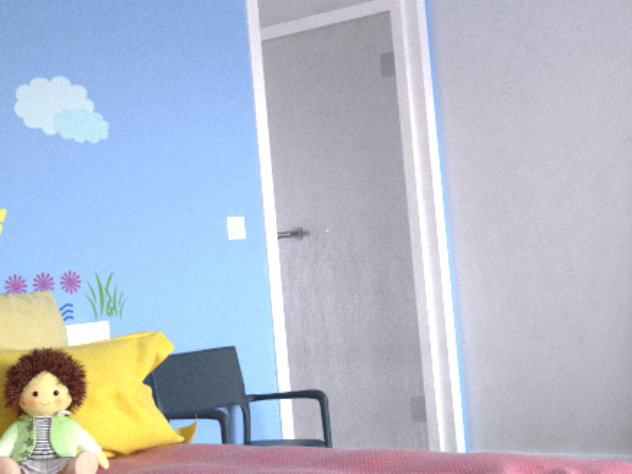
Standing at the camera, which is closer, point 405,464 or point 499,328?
point 405,464

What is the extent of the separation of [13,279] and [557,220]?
7.16 feet

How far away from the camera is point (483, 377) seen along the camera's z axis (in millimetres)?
5424

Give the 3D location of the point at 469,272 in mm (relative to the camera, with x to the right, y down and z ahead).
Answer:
(656, 152, 5455)

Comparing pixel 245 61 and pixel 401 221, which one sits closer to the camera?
pixel 245 61

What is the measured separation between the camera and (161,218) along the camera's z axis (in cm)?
445

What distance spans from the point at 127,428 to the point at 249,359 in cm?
132

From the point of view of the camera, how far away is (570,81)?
504cm

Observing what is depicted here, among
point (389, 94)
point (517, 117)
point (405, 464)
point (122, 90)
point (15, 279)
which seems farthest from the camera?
point (389, 94)

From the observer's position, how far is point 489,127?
5.34 m

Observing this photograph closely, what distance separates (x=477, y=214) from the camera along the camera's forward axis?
17.7 ft

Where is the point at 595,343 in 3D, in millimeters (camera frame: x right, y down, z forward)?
(1106, 423, 5014)

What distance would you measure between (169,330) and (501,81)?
180cm

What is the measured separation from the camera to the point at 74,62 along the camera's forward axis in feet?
14.0

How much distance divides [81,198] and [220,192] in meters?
0.58

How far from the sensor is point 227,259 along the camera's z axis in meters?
4.64

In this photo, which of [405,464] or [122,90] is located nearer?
[405,464]

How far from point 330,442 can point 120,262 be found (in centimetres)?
92

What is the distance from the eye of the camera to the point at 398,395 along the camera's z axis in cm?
561

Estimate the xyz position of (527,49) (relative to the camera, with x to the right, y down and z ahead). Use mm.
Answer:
(866, -770, 5188)

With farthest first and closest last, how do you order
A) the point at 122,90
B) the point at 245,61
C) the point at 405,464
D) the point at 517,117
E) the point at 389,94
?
the point at 389,94
the point at 517,117
the point at 245,61
the point at 122,90
the point at 405,464

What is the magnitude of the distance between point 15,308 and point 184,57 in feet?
4.15

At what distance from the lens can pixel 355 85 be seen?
5.71m
